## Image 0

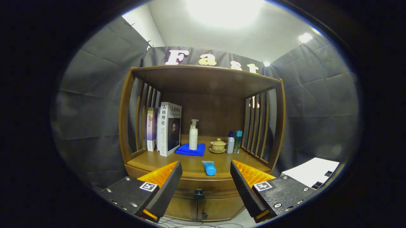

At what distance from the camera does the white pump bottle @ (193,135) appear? about 51.1 cm
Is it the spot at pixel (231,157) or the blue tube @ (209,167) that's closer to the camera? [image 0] the blue tube @ (209,167)
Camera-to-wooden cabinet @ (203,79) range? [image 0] about 37.3 cm
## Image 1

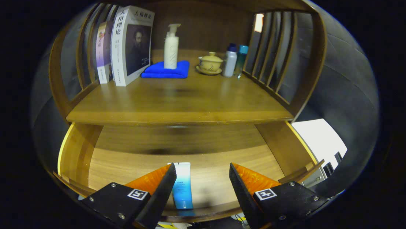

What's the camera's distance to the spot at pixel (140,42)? about 25.3 cm
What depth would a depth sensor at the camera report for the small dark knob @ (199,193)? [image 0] about 24.8 cm
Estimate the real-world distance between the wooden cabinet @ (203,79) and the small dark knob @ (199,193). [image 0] about 46.7 cm
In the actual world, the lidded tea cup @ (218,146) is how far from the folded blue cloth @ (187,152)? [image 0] about 15.2 cm
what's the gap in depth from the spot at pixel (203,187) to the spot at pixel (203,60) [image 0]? about 95.9 cm
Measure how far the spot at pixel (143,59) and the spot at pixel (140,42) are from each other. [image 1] about 6.6 cm
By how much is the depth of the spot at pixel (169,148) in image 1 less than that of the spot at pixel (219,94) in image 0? 32.7 cm
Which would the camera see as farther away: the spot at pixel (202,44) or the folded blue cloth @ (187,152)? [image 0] the spot at pixel (202,44)
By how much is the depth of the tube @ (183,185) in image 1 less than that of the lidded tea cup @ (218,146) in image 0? 30.4 cm
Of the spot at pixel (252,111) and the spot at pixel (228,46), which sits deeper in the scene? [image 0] the spot at pixel (228,46)
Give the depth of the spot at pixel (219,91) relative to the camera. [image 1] about 27.9 cm
